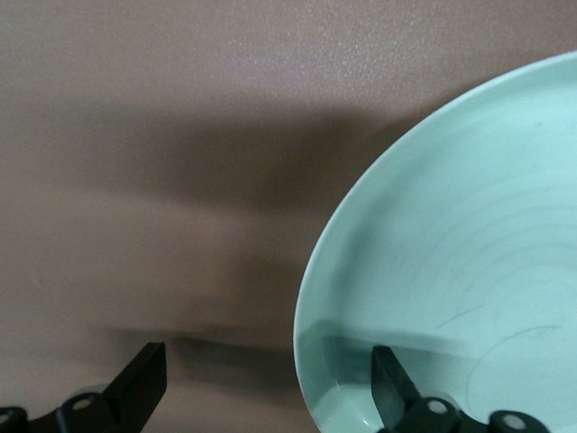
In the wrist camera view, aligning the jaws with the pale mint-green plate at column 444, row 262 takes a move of 2.7in right and 1.9in up.
